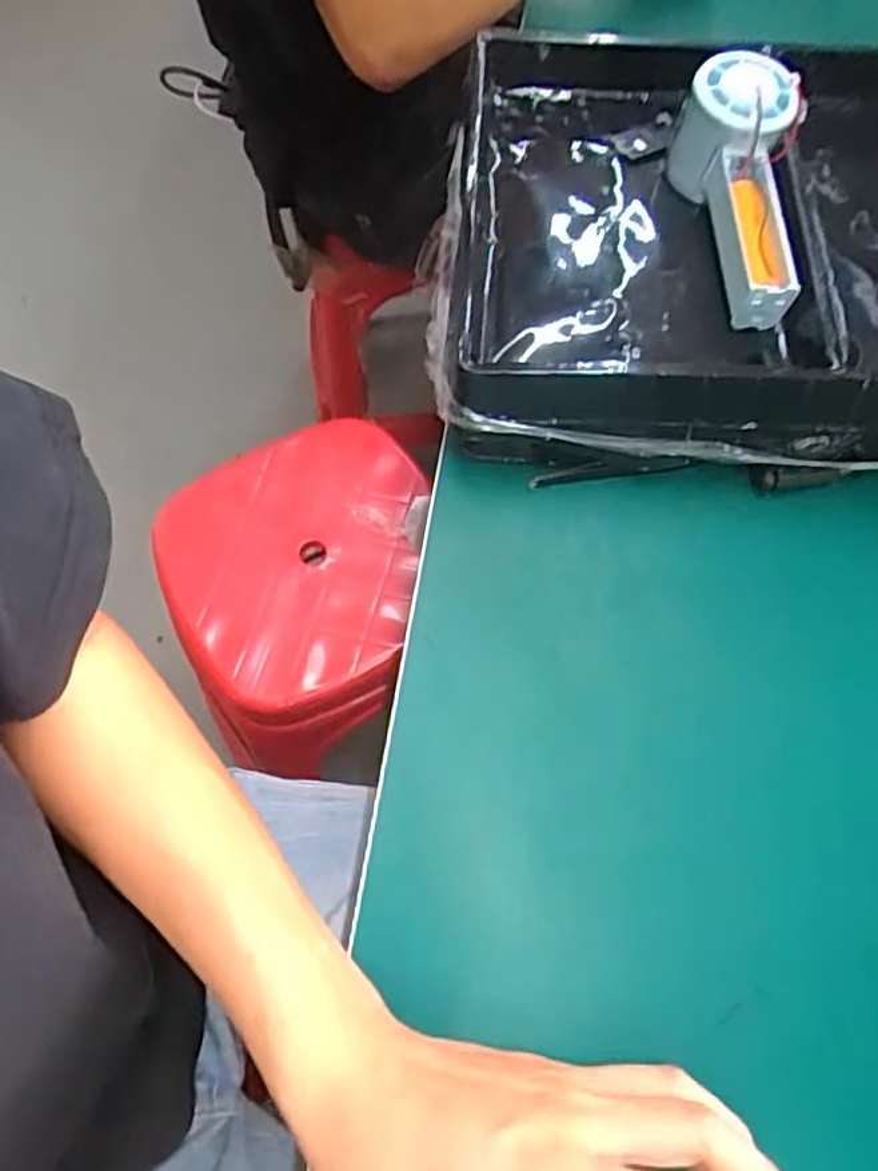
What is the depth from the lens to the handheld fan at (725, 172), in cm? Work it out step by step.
Edge pixels: (739, 49), (734, 330)
True span parallel to the image plane ≈ 15.5 cm
Apparent span = √((739 - 734)² + (330 - 49)²) = 281 px
Focal length ≈ 800 px
Distance = focal length · true span / apparent span = 800 · 15.5 / 281 = 44.1 cm
